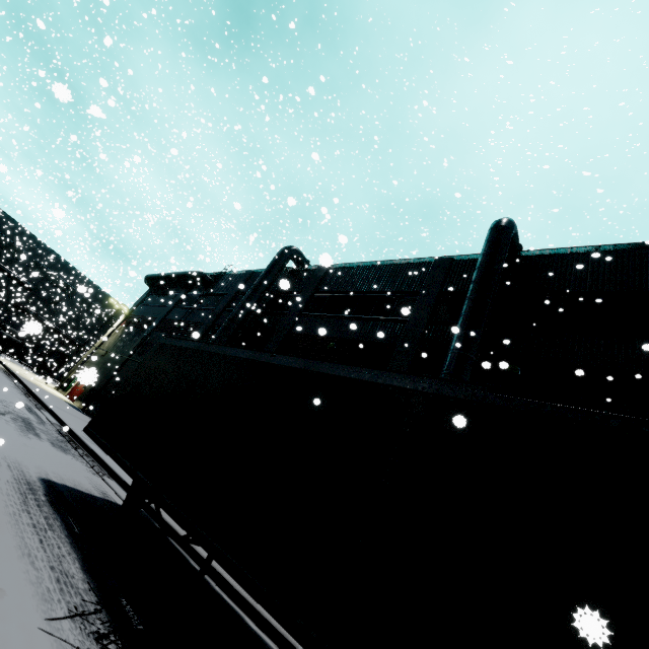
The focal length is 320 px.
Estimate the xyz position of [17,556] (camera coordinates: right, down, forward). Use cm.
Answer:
(-389, 294, 412)

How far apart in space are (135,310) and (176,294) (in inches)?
245

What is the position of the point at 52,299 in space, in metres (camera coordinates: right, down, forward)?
(-41.61, -3.80, 49.59)

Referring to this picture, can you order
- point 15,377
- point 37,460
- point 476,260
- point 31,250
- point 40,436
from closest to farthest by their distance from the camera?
1. point 37,460
2. point 40,436
3. point 476,260
4. point 15,377
5. point 31,250

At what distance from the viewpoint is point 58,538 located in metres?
5.11

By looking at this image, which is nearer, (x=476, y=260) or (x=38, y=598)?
(x=38, y=598)

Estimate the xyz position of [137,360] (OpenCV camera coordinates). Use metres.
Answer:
(-14.80, 2.85, 25.67)

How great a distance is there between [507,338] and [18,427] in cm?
1718

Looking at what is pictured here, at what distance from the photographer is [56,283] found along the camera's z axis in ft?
164

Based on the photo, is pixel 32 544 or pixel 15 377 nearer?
pixel 32 544

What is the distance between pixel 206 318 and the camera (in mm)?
25297

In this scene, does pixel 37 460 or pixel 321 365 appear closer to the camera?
pixel 321 365

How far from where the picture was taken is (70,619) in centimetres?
358

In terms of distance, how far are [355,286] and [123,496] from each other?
14.2 m

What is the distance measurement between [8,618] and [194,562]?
4729mm

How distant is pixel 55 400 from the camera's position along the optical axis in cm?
2147

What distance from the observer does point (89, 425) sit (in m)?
7.69

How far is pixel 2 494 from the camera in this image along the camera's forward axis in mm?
5500

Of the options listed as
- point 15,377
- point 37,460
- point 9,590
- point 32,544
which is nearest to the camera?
point 9,590

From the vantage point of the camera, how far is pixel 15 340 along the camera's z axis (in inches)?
1496

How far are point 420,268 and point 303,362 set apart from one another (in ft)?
44.9

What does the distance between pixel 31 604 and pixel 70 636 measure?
1.88 feet

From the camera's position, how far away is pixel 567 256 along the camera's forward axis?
13.5 m
